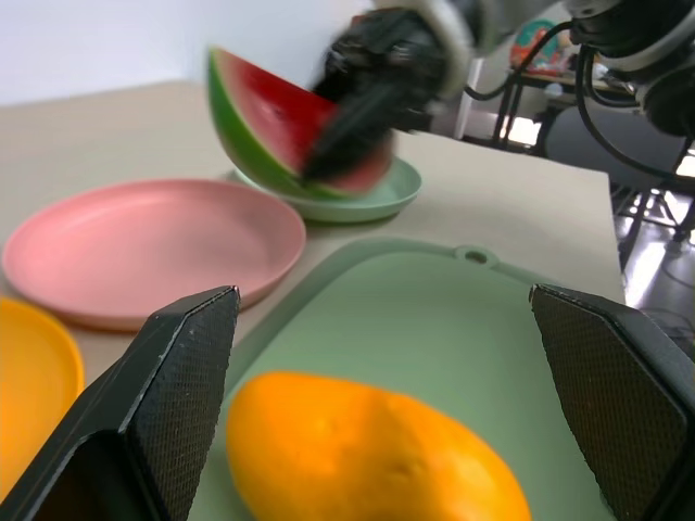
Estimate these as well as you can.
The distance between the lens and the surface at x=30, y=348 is 9 inches.
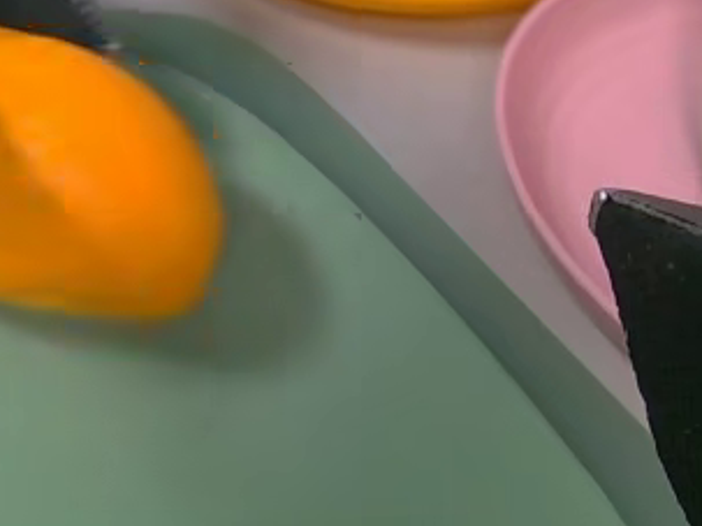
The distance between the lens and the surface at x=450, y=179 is 10 inches.
